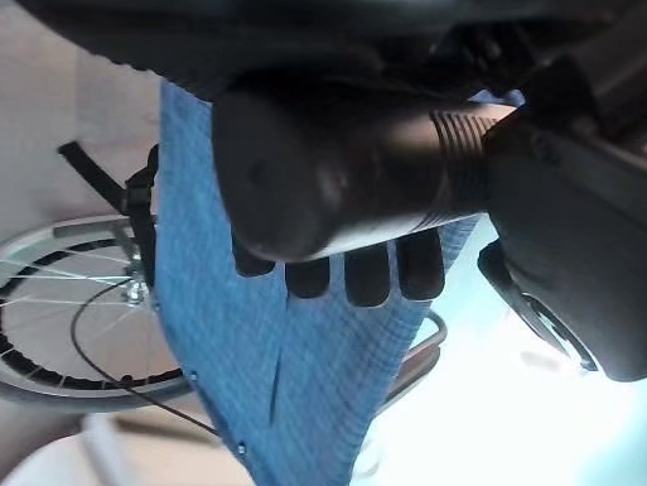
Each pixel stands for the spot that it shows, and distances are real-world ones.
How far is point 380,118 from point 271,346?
194mm

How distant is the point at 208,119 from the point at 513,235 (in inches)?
8.52

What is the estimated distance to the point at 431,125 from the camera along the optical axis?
75mm

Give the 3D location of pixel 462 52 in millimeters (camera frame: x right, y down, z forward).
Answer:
(26, -35, 69)

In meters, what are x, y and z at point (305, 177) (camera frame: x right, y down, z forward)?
(-0.003, -0.011, 0.062)

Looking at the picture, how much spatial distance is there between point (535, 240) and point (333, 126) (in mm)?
47

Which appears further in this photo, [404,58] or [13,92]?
[13,92]

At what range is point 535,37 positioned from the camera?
0.192 ft

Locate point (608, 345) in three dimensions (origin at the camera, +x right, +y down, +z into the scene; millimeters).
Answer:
(56, 20, 73)

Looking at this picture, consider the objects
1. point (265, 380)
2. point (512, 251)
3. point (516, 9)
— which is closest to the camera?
point (516, 9)

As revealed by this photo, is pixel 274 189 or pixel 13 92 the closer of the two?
pixel 274 189

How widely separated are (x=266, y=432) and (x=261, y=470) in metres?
0.04

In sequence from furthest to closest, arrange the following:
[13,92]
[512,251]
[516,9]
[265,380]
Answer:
[13,92], [265,380], [512,251], [516,9]

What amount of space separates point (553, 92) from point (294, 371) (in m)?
0.19

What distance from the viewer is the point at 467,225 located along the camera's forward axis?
5.17 inches

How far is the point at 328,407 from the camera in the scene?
0.20 m

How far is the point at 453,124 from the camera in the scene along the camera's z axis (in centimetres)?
7.8

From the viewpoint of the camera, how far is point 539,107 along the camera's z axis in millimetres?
65

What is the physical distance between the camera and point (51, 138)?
0.69 m

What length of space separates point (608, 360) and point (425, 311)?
0.262 ft

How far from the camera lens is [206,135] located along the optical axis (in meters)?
0.25

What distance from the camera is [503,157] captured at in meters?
0.07

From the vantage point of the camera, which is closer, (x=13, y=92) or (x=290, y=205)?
(x=290, y=205)
